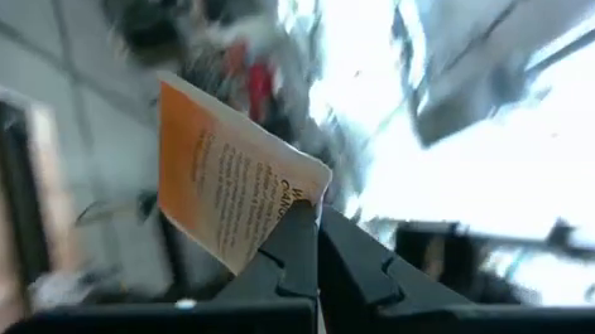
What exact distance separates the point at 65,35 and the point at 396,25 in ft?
10.65

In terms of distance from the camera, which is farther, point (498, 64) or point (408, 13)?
point (408, 13)

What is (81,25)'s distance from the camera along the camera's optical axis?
322.8cm

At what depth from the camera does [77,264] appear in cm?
73.4

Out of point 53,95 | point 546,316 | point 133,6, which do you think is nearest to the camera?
point 546,316

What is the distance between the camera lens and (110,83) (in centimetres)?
352.7

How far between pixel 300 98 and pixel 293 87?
15.6 centimetres

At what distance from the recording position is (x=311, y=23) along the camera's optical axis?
4697 mm

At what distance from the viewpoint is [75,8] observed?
126.39 inches

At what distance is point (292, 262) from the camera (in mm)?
73

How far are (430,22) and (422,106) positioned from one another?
0.86 metres

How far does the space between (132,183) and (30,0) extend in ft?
5.00

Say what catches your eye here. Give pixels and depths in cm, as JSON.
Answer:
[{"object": "white-and-orange tea sachet", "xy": [228, 182], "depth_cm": 12.1}]

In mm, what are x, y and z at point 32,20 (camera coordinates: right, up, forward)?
(-1698, 937, 2490)

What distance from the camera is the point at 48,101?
242.8 centimetres

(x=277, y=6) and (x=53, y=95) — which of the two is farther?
(x=277, y=6)

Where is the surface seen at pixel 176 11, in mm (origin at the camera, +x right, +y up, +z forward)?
(-1331, 1703, 4351)

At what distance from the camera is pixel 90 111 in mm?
2969
